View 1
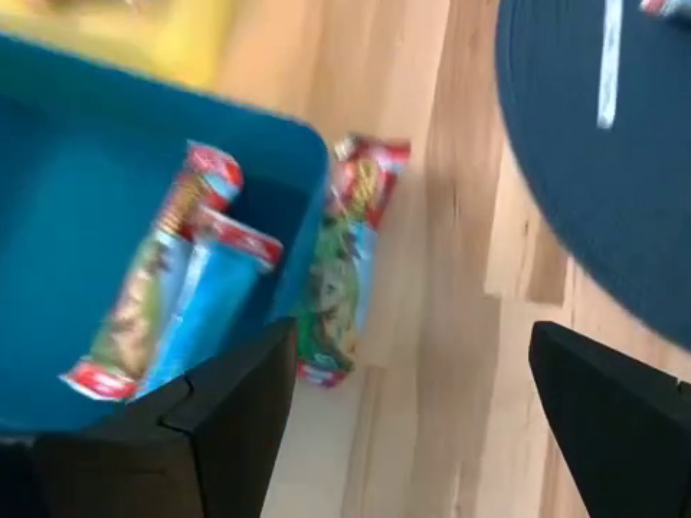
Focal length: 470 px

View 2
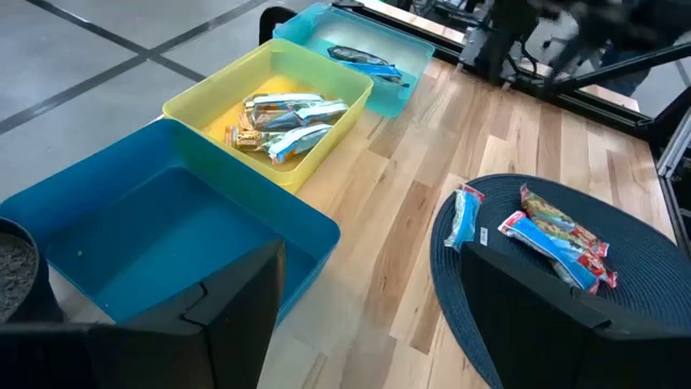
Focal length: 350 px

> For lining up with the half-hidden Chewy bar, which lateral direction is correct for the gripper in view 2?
Right.
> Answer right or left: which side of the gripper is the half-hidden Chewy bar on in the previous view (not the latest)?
Left.
